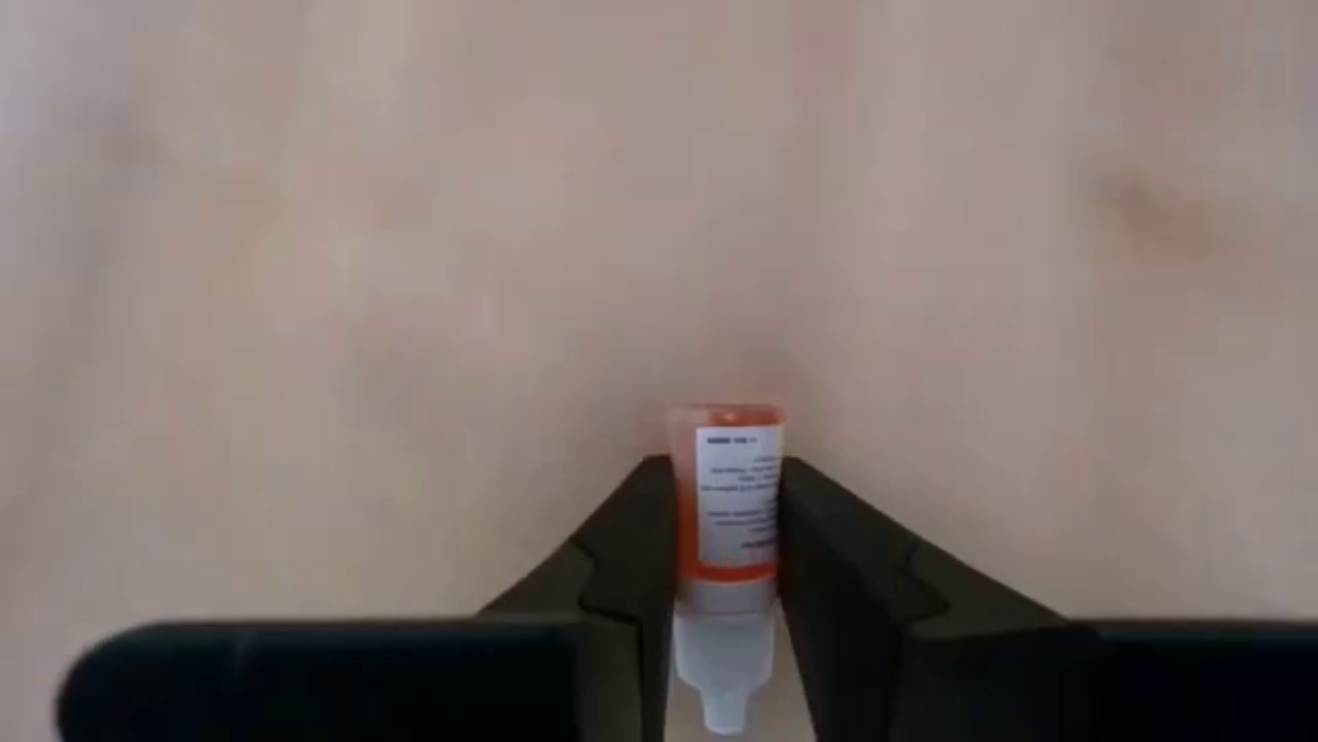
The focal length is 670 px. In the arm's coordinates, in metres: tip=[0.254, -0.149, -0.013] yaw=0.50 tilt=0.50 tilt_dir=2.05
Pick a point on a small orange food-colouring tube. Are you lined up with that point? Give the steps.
Small orange food-colouring tube: at (725, 464)
Going straight down, the gripper lands at: (726, 493)
Gap right in the picture ~ -0.002 m
Gap up in the picture ~ 0.005 m
Picture right, in the arm's axes = (cos(yaw), sin(yaw)) = (cos(0.50), sin(0.50)) = (0.878, 0.479)
Picture up, in the arm's axes = (-sin(yaw), cos(yaw)) = (-0.479, 0.878)
Move = gap right * picture right + gap up * picture up = -0.002 * (0.878, 0.479) + 0.005 * (-0.479, 0.878) = (-0.004, 0.003) m
New position = tip + move = (0.254, -0.149) + (-0.004, 0.003) = (0.250, -0.146) m
Distance to move = sqrt((-0.004)**2 + 0.003**2) = 0.005 m
Lined up (within 0.02 m)? 0.005 < 0.02, so yes
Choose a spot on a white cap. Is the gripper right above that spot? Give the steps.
White cap: at (721, 670)
Going straight down, the gripper lands at: (726, 493)
Gap right in the picture ~ -0.002 m
Gap up in the picture ~ -0.025 m
Picture right, in the arm's axes = (cos(yaw), sin(yaw)) = (cos(0.50), sin(0.50)) = (0.878, 0.479)
Picture up, in the arm's axes = (-sin(yaw), cos(yaw)) = (-0.479, 0.878)
Move = gap right * picture right + gap up * picture up = -0.002 * (0.878, 0.479) + (-0.025) * (-0.479, 0.878) = (0.010, -0.023) m
New position = tip + move = (0.254, -0.149) + (0.010, -0.023) = (0.264, -0.172) m
Distance to move = sqrt(0.010**2 + (-0.023)**2) = 0.025 m
Lined up (within 0.02 m)? 0.025 >= 0.02, so no
